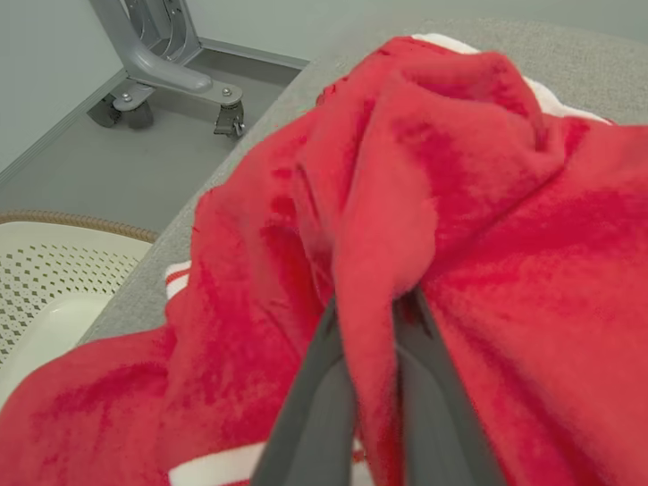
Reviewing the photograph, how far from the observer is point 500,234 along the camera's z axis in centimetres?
13.2

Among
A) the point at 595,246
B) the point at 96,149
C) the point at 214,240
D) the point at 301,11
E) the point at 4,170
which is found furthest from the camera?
the point at 96,149

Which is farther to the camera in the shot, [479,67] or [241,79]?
[241,79]

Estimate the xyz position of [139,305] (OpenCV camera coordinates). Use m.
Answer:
(-0.075, 0.026, 0.185)

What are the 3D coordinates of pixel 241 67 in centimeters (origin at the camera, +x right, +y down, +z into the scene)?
(-15.1, -32.8, 83.4)

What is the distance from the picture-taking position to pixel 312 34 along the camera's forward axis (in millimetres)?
724

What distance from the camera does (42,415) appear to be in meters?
0.138

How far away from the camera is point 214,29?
32.18 inches

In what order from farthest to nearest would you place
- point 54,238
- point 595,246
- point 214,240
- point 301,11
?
point 301,11 > point 54,238 > point 214,240 > point 595,246

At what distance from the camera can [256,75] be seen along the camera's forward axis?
83.1 cm

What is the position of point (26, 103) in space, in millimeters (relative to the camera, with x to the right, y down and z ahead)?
(-389, -184, 599)

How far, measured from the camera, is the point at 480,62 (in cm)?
18.5

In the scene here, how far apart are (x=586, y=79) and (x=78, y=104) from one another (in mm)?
671

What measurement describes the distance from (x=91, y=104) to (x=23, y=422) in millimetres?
659

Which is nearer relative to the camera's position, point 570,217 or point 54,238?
point 570,217

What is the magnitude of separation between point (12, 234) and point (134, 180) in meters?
0.250

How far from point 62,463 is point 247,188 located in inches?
4.11

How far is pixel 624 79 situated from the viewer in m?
0.237

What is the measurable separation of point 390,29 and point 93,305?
0.491 metres

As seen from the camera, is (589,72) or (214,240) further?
(589,72)

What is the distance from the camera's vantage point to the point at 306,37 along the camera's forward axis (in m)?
0.735

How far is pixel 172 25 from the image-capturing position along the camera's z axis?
79.5 cm

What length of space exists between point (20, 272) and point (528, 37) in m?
0.569
